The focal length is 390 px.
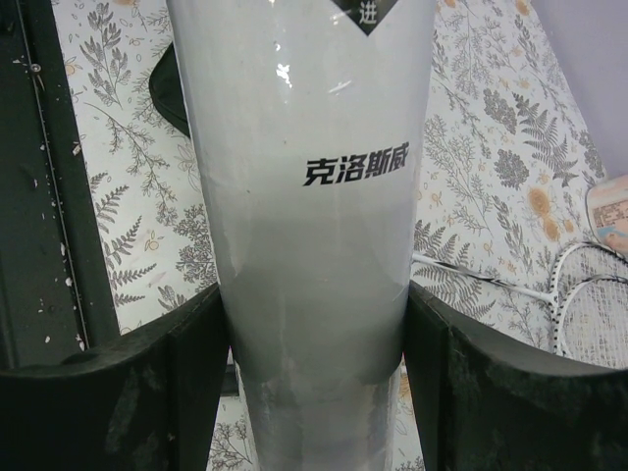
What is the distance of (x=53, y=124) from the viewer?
1.049ft

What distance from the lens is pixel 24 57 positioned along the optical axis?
32.4 centimetres

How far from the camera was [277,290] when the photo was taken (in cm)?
9.5

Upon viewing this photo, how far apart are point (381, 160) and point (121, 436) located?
7.2 centimetres

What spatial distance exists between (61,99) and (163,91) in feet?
0.279

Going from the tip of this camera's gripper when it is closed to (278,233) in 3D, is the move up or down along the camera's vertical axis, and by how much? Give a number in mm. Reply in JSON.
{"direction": "up", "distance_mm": 21}

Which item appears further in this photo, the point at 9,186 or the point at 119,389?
the point at 9,186

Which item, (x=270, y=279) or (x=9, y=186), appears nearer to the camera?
(x=270, y=279)

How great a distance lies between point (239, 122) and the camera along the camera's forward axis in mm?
77

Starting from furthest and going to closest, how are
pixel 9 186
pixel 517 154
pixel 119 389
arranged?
pixel 517 154 > pixel 9 186 > pixel 119 389

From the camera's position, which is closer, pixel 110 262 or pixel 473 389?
pixel 473 389

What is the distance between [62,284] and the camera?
0.952ft

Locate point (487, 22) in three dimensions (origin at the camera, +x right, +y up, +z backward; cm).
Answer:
(26.0, 33.4, -58.3)

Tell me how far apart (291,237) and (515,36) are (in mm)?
685

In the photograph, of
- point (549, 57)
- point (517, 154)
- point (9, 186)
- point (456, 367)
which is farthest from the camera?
point (549, 57)

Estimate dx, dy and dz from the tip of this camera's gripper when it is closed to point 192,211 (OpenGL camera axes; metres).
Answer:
(-0.110, 0.045, -0.193)

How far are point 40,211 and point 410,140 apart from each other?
317 mm

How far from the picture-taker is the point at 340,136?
7.7cm

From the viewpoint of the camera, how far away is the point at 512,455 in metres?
0.066

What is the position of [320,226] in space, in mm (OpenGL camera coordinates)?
(1, 3, -86)

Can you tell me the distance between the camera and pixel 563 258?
49.4 centimetres

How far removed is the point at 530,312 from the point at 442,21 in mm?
416

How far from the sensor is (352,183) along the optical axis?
0.270ft

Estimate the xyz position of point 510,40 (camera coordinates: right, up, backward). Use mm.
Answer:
(301, 311, -593)

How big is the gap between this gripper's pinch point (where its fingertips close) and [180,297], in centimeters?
20.7

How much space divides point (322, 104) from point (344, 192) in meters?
0.019

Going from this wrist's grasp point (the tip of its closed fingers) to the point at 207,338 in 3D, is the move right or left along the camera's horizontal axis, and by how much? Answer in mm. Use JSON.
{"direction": "left", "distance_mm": 31}
